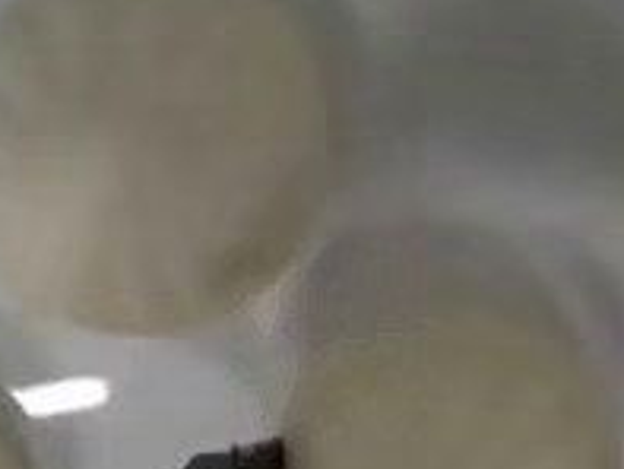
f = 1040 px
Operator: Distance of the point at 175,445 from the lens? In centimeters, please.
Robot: 25.0 centimeters.
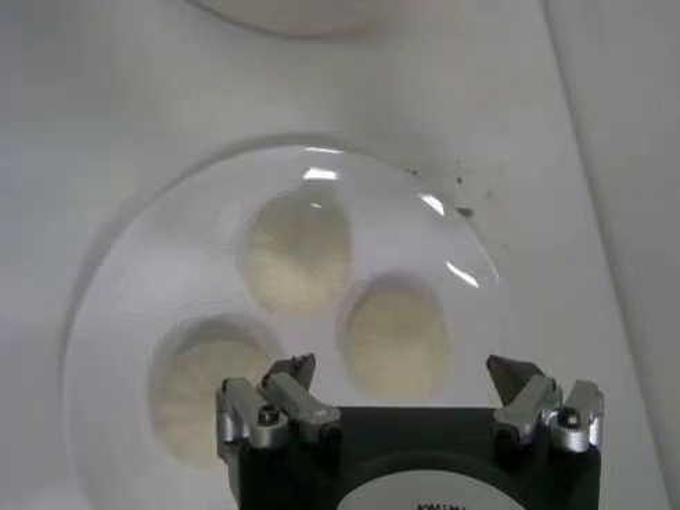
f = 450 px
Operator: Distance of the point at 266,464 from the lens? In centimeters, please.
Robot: 13.6 centimeters.
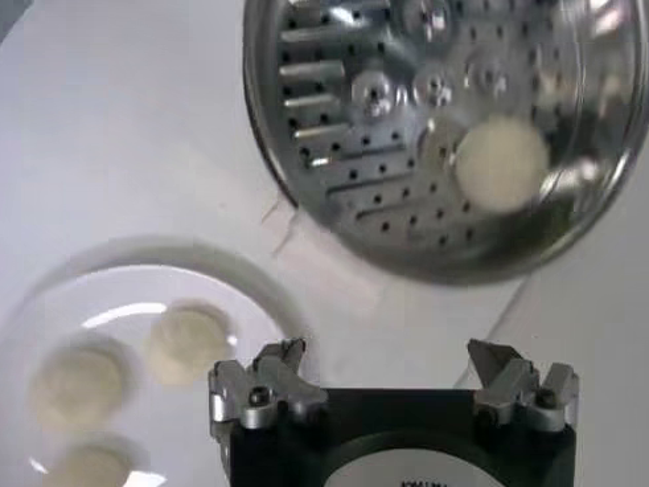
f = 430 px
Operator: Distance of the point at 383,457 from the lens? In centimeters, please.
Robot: 12.2 centimeters.
